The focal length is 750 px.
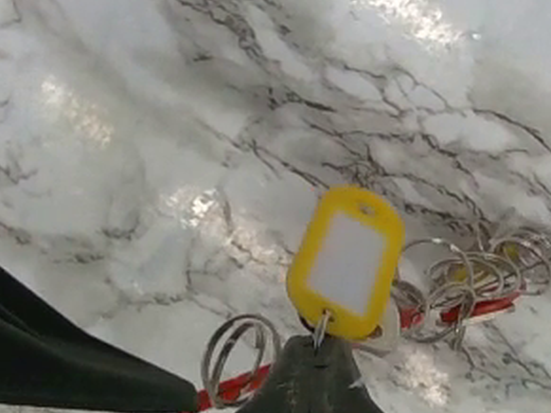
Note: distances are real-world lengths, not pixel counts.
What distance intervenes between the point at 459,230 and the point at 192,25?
13.6cm

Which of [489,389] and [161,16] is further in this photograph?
[161,16]

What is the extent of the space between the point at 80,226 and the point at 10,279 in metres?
0.172

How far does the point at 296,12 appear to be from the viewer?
298 mm

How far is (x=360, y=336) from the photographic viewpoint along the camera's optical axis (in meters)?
0.155

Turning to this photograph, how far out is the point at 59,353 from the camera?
13.8cm

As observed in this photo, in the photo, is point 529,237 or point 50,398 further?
point 529,237

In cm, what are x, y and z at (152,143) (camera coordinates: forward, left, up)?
(32.2, 5.1, 2.6)

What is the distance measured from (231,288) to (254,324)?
0.018 metres

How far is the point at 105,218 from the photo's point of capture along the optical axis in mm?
333

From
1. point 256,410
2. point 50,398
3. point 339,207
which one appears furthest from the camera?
point 339,207

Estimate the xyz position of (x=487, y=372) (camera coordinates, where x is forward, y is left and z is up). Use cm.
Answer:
(29.3, -8.6, -6.8)

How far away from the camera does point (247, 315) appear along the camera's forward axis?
0.320 m

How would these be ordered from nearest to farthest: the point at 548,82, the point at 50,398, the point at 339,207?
the point at 50,398, the point at 339,207, the point at 548,82

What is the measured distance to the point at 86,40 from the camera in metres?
0.325

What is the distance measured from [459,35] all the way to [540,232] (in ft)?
0.268

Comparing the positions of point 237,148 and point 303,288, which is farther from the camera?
point 237,148

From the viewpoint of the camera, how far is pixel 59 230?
340mm

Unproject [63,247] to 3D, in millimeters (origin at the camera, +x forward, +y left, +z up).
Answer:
(341, 94, -19)

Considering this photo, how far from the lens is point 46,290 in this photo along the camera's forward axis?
346 mm

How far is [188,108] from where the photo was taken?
1.037 feet

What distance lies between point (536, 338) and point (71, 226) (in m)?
0.205

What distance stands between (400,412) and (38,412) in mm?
172
